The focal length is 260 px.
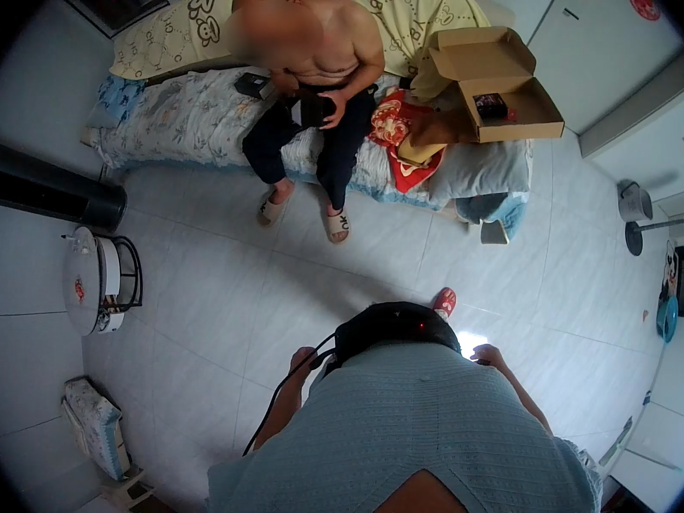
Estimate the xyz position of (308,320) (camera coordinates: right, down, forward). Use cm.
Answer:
(-18.3, 34.9, 140.9)

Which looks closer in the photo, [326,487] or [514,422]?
[326,487]

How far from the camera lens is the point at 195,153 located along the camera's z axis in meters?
1.223

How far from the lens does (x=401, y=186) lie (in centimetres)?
99.8

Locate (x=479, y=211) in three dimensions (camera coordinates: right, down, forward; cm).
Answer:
(53.8, -18.1, 91.9)

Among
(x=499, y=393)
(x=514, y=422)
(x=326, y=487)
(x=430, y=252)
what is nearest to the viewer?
(x=326, y=487)

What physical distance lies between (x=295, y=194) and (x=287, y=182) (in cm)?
10.6

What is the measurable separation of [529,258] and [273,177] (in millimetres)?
1481

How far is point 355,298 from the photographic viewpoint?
138.7cm

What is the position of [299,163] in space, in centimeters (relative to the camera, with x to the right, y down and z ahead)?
(-19.3, -41.9, 111.6)

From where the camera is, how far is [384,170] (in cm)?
99.4

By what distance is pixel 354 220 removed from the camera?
1368 mm

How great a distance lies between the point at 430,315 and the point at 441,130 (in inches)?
28.62

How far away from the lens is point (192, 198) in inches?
59.67

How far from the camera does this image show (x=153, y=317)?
5.005ft

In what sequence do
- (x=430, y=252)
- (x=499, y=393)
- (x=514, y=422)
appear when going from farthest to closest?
1. (x=430, y=252)
2. (x=499, y=393)
3. (x=514, y=422)

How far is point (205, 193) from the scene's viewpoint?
4.906 feet

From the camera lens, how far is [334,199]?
1128 millimetres

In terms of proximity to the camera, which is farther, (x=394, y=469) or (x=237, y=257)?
(x=237, y=257)

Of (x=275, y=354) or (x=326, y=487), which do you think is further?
(x=275, y=354)

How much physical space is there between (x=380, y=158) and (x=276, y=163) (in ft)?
1.512

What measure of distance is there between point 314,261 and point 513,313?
118.5 cm

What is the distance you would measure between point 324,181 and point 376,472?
39.97 inches
